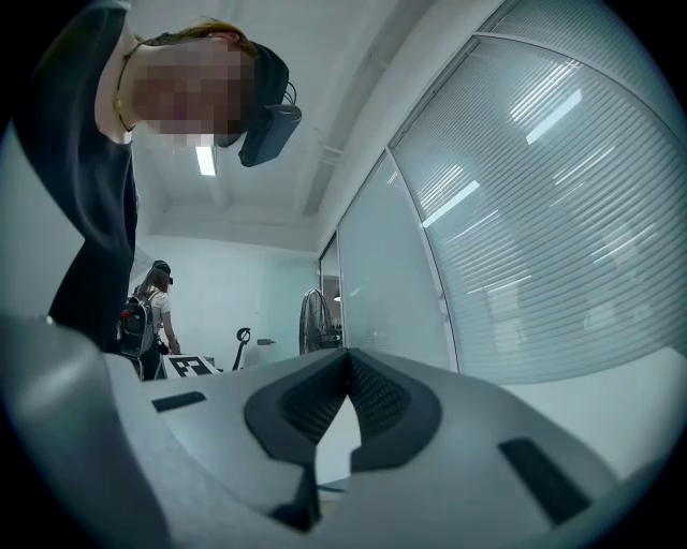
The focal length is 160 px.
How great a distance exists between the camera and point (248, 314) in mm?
2040

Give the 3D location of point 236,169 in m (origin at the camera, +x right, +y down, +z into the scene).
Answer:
(-1.717, -1.598, 2.019)

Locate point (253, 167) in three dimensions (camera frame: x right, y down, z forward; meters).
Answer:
(-1.429, -1.611, 2.067)

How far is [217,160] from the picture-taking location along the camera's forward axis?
5.638ft

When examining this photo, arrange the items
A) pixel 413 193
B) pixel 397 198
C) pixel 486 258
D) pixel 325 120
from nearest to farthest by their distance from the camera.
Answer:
pixel 486 258 → pixel 413 193 → pixel 397 198 → pixel 325 120

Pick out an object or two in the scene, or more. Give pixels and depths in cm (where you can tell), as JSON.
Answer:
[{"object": "ceiling strip light", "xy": [206, 159]}, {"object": "pedestal fan", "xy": [313, 315], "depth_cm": 123.6}]

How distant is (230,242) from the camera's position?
230.1 cm

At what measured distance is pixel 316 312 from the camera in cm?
124.8

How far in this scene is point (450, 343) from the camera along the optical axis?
0.568 meters

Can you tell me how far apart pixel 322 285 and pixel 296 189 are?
1.704 meters

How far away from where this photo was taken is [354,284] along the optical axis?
1.441 metres

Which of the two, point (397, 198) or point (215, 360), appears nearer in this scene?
point (397, 198)

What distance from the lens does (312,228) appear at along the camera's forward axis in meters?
3.025

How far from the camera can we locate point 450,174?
2.059ft

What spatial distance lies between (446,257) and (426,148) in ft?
2.189

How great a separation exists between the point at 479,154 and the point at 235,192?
130.57 inches

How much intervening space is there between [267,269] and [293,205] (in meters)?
1.372

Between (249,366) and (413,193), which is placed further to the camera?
(249,366)
